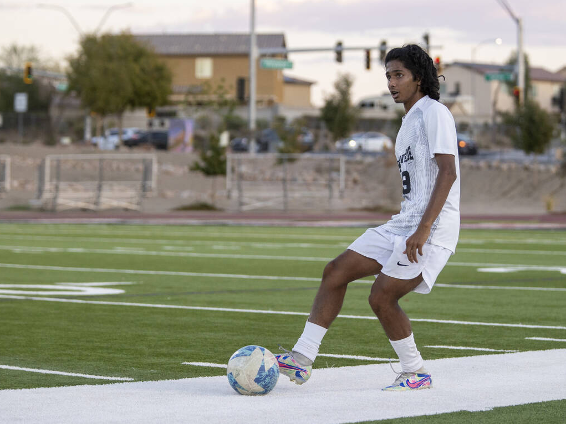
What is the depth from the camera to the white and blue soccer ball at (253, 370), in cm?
635.9
